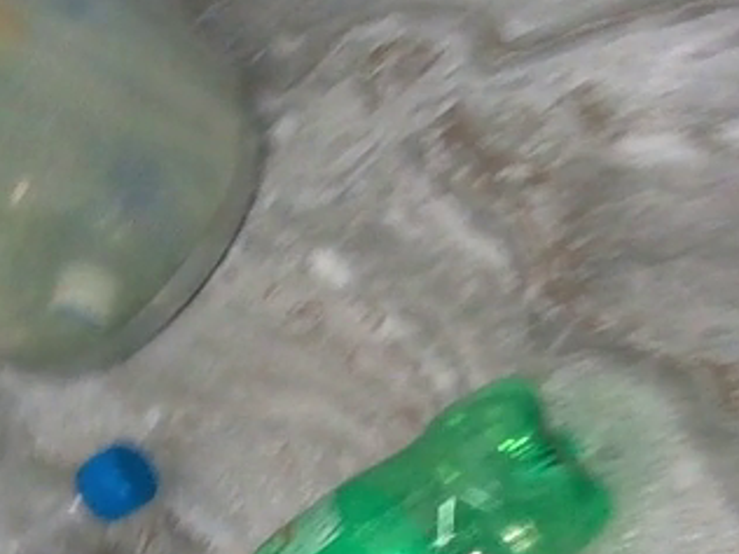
Query: In terms of distance to the camera, which is greater: the green bottle at (x=431, y=531) or the spot at pixel (x=66, y=281)?
Result: The spot at pixel (x=66, y=281).
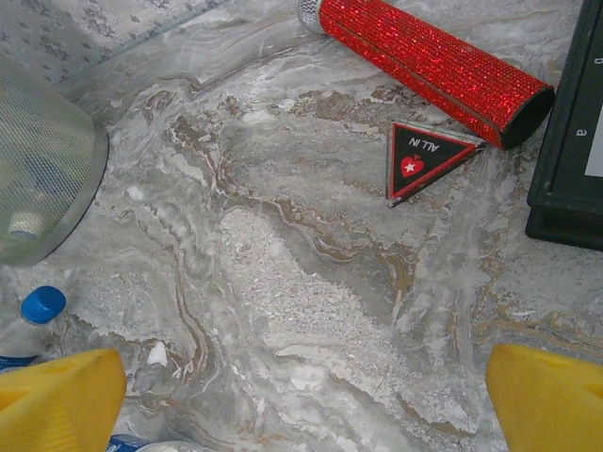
Query: In terms of distance to the camera, which is greater: the spot at pixel (x=385, y=88) or the black-and-red triangular card at (x=424, y=158)?
Result: The spot at pixel (x=385, y=88).
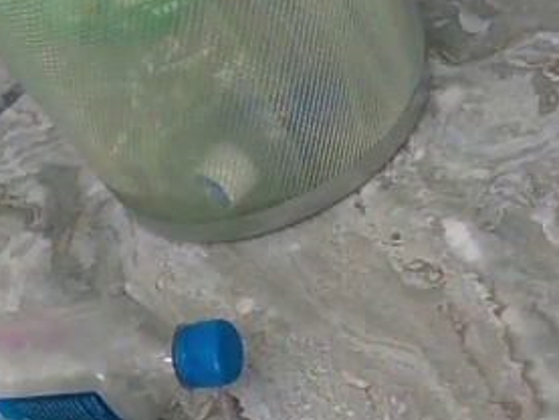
Query: In terms of distance to the camera, which is greater: the spot at pixel (x=29, y=229) or the spot at pixel (x=426, y=293)?
Result: The spot at pixel (x=29, y=229).
